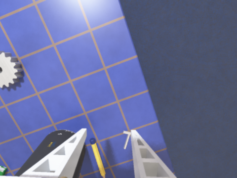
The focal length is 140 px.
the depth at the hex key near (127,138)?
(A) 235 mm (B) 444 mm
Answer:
(A)
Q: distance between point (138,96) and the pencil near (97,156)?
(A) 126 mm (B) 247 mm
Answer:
(A)
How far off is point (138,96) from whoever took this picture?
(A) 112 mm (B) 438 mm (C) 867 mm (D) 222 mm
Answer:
(D)
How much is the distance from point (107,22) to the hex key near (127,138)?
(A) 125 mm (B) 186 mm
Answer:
(B)
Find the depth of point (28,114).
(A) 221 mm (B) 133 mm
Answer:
(A)
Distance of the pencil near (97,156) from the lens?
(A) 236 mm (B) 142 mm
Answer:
(A)
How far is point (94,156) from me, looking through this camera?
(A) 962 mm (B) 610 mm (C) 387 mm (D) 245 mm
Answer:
(D)
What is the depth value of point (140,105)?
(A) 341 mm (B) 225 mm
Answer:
(B)
